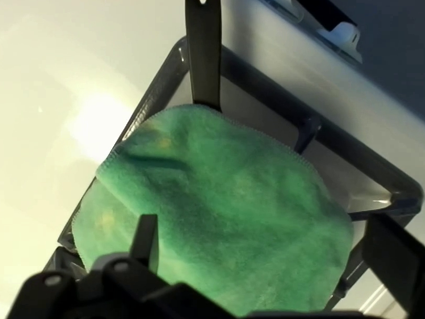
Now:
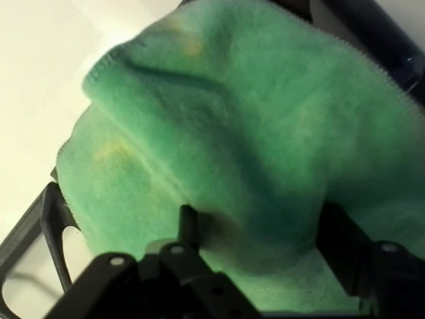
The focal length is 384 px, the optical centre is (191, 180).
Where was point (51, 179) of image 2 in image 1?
[58, 244]
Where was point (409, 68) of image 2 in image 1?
[309, 126]
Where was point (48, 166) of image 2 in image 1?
[55, 235]
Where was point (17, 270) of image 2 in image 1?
out of view
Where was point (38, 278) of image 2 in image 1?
out of view
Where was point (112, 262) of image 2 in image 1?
on the gripper
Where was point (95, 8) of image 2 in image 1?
[77, 114]
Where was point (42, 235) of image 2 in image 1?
hidden
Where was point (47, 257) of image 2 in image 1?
hidden
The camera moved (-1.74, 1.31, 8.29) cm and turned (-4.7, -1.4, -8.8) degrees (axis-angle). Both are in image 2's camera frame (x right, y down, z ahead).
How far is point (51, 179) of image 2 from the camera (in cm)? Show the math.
In image 1: (58, 244)
Lens distortion: small
Without the rotation = (58, 244) rotated by (4.7, 1.4, 8.8) degrees = (64, 192)
Parallax in x = 64 - 51 = 13 px
Pixels from centre = 64 - 191 = -127 px
Depth = (focal length × move right - pixels from centre × move ahead) / parallax = (384 × (-1.74) - (-127) × 8.29) / 13 = (-668.16 - (-1052.83)) / 13 = 384.67 / 13 = 29.6 cm
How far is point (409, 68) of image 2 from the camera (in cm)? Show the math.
In image 1: (309, 126)
Lens distortion: small
Without the rotation = (309, 126) rotated by (4.7, 1.4, 8.8) degrees = (330, 113)
Parallax in x = 330 - 409 = -79 px
Pixels from centre = 330 - 191 = 139 px
Depth = (focal length × move right - pixels from centre × move ahead) / parallax = (384 × (-1.74) - 139 × 8.29) / (-79) = (-668.16 - 1152.31) / (-79) = -1820.47 / (-79) = 23.0 cm
